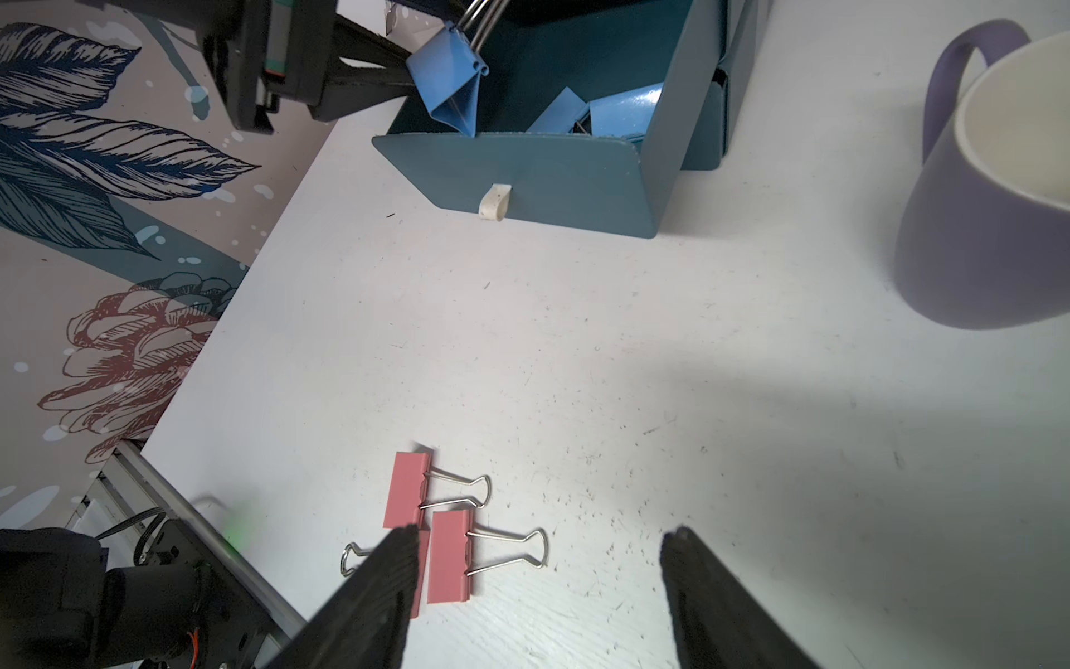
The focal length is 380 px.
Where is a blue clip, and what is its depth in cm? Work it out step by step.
Pixel: (447, 68)
Edge pixels: (425, 104), (483, 61)
Size in the image = √((483 − 425)² + (104 − 61)²) = 72 px
Physical size ≈ 3.4 cm
Distance = focal length × physical size ÷ size in the image = 380 × 3.4 ÷ 72 = 17.9 cm
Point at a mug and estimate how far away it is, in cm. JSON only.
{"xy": [967, 256], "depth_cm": 15.7}
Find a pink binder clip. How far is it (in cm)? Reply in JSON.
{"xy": [451, 523], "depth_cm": 26.0}
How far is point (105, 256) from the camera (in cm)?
47.4
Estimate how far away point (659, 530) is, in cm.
22.0
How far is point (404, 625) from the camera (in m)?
0.09
